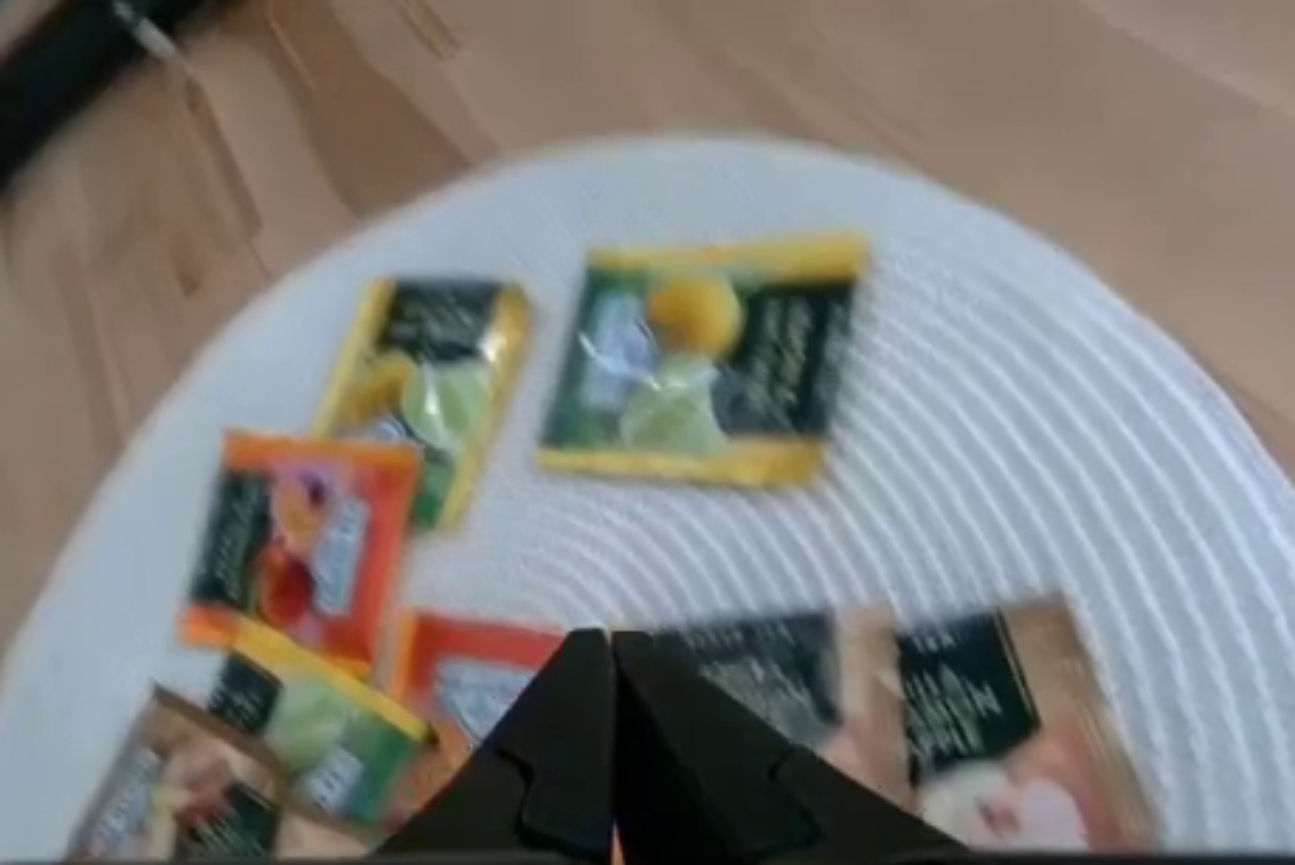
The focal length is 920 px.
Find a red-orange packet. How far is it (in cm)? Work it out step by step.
Pixel: (297, 573)
Edges: (281, 629), (325, 439)
Apparent size = sqrt((325 - 281)^2 + (629 - 439)^2) = 195 px
Real size ≈ 5.9 cm
Distance = focal length * real size / apparent size = 920 * 5.9 / 195 = 27.8 cm
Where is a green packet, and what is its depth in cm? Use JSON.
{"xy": [434, 350], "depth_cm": 27.5}
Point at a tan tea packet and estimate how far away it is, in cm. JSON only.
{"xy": [1020, 773], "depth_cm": 16.5}
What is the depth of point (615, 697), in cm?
8.5
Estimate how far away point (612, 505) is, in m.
0.229
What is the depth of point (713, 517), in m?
0.215
